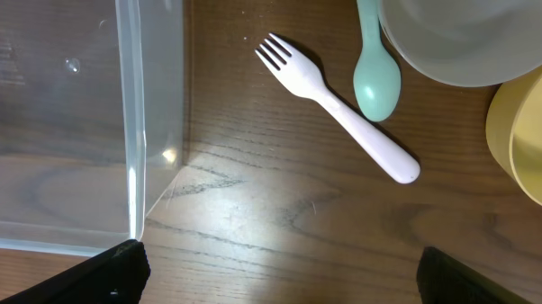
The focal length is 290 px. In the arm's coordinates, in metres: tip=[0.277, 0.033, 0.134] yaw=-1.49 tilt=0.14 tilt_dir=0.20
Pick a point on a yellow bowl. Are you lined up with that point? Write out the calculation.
Yellow bowl: at (528, 116)
Spot straight below the gripper: (282, 151)
Offset right in the picture ≈ 0.182 m
Offset up in the picture ≈ 0.032 m
Picture right, in the arm's axes = (cos(yaw), sin(yaw)) = (cos(-1.49), sin(-1.49)) = (0.081, -0.997)
Picture up, in the arm's axes = (-sin(yaw), cos(yaw)) = (0.997, 0.081)
Move = offset right × picture right + offset up × picture up = 0.182 × (0.081, -0.997) + 0.032 × (0.997, 0.081) = (0.047, -0.179) m
Goal = tip + move = (0.277, 0.033) + (0.047, -0.179) = (0.324, -0.146) m
Distance to move = √(0.047² + (-0.179)²) = 0.185 m
Lined up (within 0.02 m)? 0.185 ≥ 0.02, so no
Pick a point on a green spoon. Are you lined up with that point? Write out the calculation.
Green spoon: at (377, 75)
Spot straight below the gripper: (282, 151)
Offset right in the picture ≈ 0.067 m
Offset up in the picture ≈ 0.061 m
Picture right, in the arm's axes = (cos(yaw), sin(yaw)) = (cos(-1.49), sin(-1.49)) = (0.081, -0.997)
Picture up, in the arm's axes = (-sin(yaw), cos(yaw)) = (0.997, 0.081)
Move = offset right × picture right + offset up × picture up = 0.067 × (0.081, -0.997) + 0.061 × (0.997, 0.081) = (0.066, -0.062) m
Goal = tip + move = (0.277, 0.033) + (0.066, -0.062) = (0.343, -0.029) m
Distance to move = √(0.066² + (-0.062)²) = 0.091 m
Lined up (within 0.02 m)? 0.091 ≥ 0.02, so no
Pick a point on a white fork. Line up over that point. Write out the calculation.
White fork: at (297, 73)
Spot straight below the gripper: (282, 151)
Offset right in the picture ≈ 0.010 m
Offset up in the picture ≈ 0.061 m
Picture right, in the arm's axes = (cos(yaw), sin(yaw)) = (cos(-1.49), sin(-1.49)) = (0.081, -0.997)
Picture up, in the arm's axes = (-sin(yaw), cos(yaw)) = (0.997, 0.081)
Move = offset right × picture right + offset up × picture up = 0.010 × (0.081, -0.997) + 0.061 × (0.997, 0.081) = (0.062, -0.005) m
Goal = tip + move = (0.277, 0.033) + (0.062, -0.005) = (0.339, 0.028) m
Distance to move = √(0.062² + (-0.005)²) = 0.062 m
Lined up to begin with (within 0.02 m)? 0.062 ≥ 0.02, so no
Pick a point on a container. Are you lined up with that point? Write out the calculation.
Container: at (89, 72)
Spot straight below the gripper: (282, 151)
Offset right in the picture ≈ -0.150 m
Offset up in the picture ≈ 0.061 m
Picture right, in the arm's axes = (cos(yaw), sin(yaw)) = (cos(-1.49), sin(-1.49)) = (0.081, -0.997)
Picture up, in the arm's axes = (-sin(yaw), cos(yaw)) = (0.997, 0.081)
Move = offset right × picture right + offset up × picture up = -0.150 × (0.081, -0.997) + 0.061 × (0.997, 0.081) = (0.049, 0.154) m
Goal = tip + move = (0.277, 0.033) + (0.049, 0.154) = (0.326, 0.187) m
Distance to move = √(0.049² + 0.154²) = 0.162 m
Lined up (within 0.02 m)? 0.162 ≥ 0.02, so no
